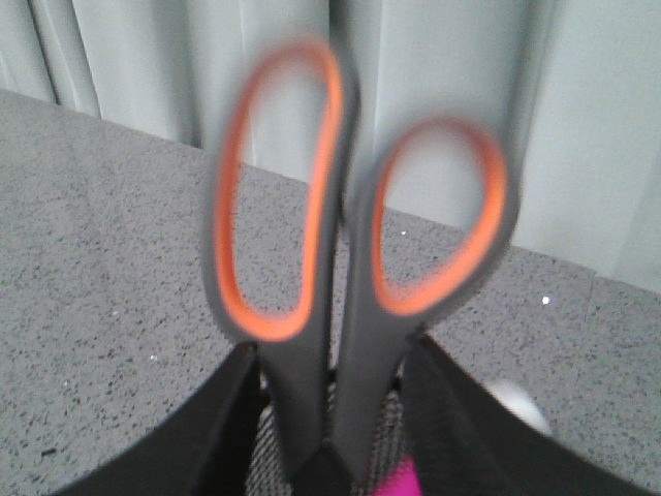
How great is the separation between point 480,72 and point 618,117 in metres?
0.089

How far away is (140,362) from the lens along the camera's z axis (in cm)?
27.4

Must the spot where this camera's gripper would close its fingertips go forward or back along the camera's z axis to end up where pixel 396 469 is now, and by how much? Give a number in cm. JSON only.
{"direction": "forward", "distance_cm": 3.6}

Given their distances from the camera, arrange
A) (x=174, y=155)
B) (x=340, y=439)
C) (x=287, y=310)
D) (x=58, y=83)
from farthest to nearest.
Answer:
(x=58, y=83) → (x=174, y=155) → (x=287, y=310) → (x=340, y=439)

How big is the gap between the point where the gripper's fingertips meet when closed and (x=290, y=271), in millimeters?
230

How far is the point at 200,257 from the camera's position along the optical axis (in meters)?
0.348

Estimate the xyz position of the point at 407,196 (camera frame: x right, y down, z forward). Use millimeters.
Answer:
(59, -33, 408)

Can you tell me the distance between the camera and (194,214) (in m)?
0.396

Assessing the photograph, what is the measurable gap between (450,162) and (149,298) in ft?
0.760

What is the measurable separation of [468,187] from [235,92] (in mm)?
211

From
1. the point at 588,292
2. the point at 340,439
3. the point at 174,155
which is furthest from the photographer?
the point at 174,155

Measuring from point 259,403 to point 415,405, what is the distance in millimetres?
32

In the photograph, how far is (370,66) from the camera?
1.214 feet

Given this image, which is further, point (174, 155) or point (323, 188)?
point (174, 155)

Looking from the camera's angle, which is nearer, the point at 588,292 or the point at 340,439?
the point at 340,439

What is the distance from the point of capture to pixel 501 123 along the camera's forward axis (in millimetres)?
365

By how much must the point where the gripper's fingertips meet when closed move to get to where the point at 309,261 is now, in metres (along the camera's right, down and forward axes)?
(-0.007, -0.026, 0.000)

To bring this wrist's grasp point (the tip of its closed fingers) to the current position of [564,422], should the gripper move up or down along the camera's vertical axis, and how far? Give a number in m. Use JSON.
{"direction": "down", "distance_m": 0.061}

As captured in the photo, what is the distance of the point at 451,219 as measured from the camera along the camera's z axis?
0.403 m

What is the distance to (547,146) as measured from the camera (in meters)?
0.337

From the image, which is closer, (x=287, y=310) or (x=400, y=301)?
(x=400, y=301)

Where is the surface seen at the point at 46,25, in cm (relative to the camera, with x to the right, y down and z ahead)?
(-29.3, -21.6, 51.9)

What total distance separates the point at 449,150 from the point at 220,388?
1.040ft

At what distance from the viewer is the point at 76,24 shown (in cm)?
49.0

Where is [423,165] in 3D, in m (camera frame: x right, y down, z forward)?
(0.069, -0.055, 0.388)

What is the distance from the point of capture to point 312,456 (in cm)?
11.4

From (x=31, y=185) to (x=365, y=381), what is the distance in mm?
408
